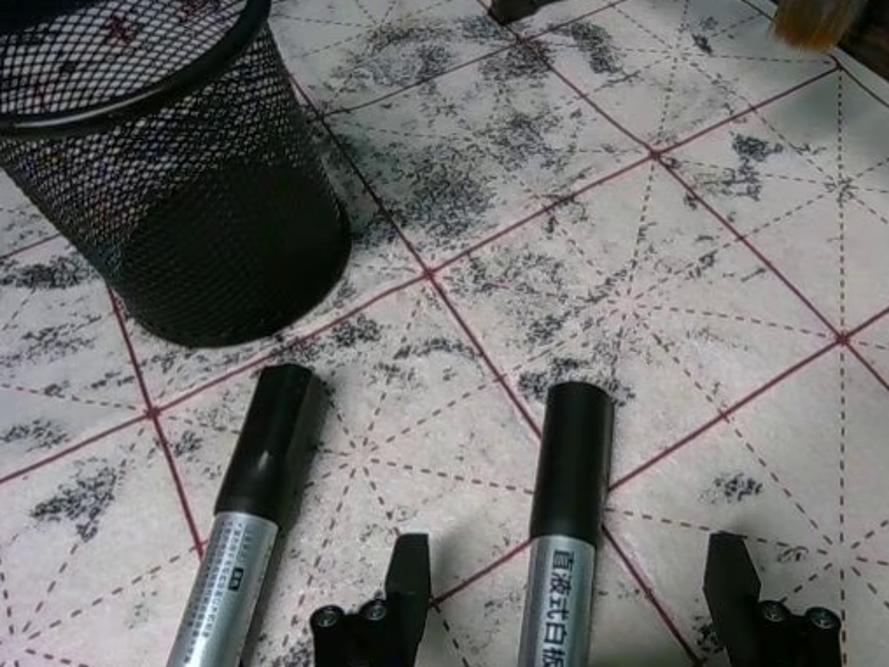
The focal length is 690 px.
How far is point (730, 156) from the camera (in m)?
0.267
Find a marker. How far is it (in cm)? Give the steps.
Location: (263, 482)
Endpoints: (203, 556), (262, 576)
Span in pixels = √((262 − 203)² + (576 − 556)²) = 62 px
Real span ≈ 1.6 cm
Depth = focal length × real span ÷ span in pixels = 690 × 1.6 ÷ 62 = 17.8 cm
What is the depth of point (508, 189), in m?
0.262
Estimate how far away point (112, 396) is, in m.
0.221
